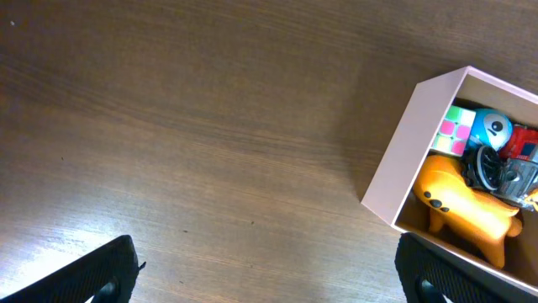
(1) What about the orange toy animal, within 6 inches of the jaw tips? (yes/no)
Solution: no
(2) How far is the pastel puzzle cube from my fingertips, in inches? Round it. Reply in plain English.
Solution: Roughly 13 inches.
